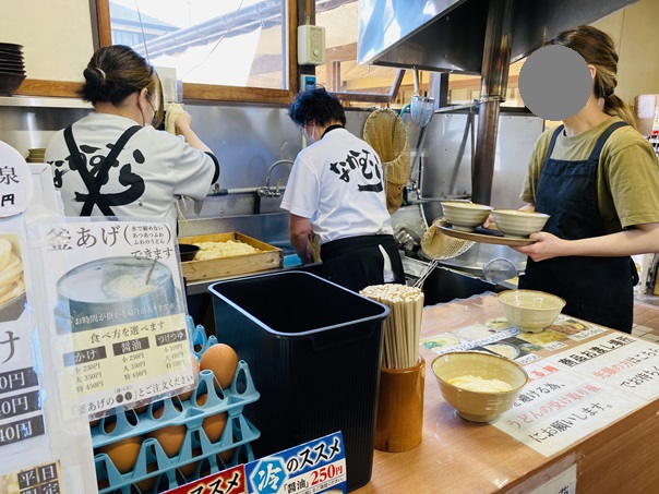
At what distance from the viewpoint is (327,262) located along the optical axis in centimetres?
242

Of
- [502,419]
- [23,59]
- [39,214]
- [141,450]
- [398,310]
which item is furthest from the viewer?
[23,59]

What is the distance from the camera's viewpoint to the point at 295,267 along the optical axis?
2.55 metres

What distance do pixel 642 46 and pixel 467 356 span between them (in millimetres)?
5877

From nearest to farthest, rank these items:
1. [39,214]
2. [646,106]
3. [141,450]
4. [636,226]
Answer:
[39,214]
[141,450]
[636,226]
[646,106]

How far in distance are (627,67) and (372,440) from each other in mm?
6038

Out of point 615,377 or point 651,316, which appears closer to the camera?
point 615,377

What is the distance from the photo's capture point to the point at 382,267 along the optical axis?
244 cm

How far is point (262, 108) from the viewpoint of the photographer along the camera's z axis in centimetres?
306

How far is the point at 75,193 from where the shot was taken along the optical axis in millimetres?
1527

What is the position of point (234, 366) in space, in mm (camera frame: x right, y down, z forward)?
(-155, 195, 755)

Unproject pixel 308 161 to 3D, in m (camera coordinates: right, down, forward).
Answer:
(-0.10, -0.41, 2.27)

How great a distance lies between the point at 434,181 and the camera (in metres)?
3.80

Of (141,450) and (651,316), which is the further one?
(651,316)

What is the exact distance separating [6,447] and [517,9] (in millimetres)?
3022

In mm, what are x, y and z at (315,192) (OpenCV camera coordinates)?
(-68, -271, 2312)

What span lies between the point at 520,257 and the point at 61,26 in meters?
3.03

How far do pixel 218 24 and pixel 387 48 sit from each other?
3.85 ft

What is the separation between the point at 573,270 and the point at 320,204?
3.86 feet

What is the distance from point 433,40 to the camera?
293 centimetres

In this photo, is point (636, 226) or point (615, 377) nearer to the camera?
point (615, 377)

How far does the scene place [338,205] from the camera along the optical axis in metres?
2.32

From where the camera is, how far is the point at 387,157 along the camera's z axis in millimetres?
3400
